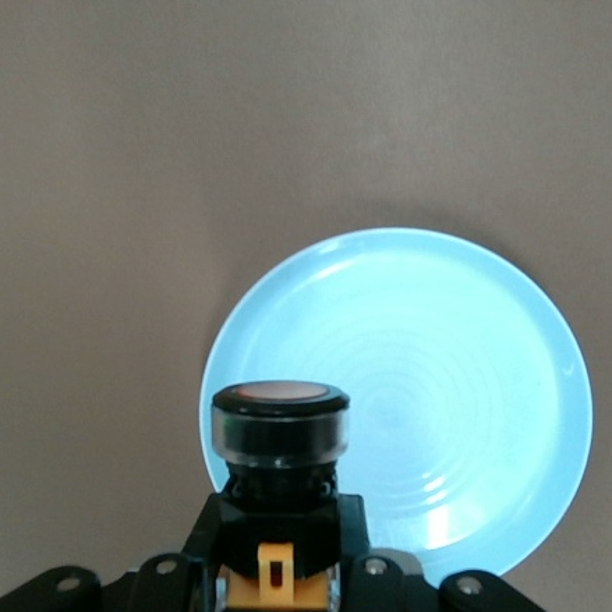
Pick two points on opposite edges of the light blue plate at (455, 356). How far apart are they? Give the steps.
Actual size ≈ 18.1 cm
Edges: (231, 315), (583, 470)
Apparent size = √((583 − 231)² + (470 − 315)²) = 385 px
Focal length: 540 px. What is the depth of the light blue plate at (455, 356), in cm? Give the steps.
Depth = focal length × actual size / apparent size = 540 × 18.1 / 385 = 25.4 cm
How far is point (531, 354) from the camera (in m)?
0.260
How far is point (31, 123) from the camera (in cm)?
26.5
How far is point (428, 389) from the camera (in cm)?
26.9
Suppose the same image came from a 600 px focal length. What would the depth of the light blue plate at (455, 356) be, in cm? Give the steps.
Depth = focal length × actual size / apparent size = 600 × 18.1 / 385 = 28.2 cm
